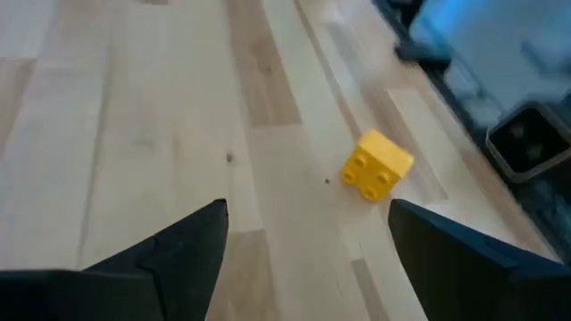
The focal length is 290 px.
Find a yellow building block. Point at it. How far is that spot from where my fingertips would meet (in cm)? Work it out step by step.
Where the fingertips would meet: pixel (314, 213), depth ≈ 11.0 cm
Yellow building block: pixel (377, 166), depth ≈ 16.7 cm
Forward = object depth − fingertip depth = 16.7 − 11.0 = 5.7 cm
Right of the fingertips ≈ 4.2 cm
Down from the fingertips ≈ -1.7 cm
Straight-line distance = √(forward² + right² + down²) = √(5.7² + 4.2² + (-1.7)²) = 7.3 cm
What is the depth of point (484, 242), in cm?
7.1
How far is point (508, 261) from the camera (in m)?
0.061
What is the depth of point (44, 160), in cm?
15.8
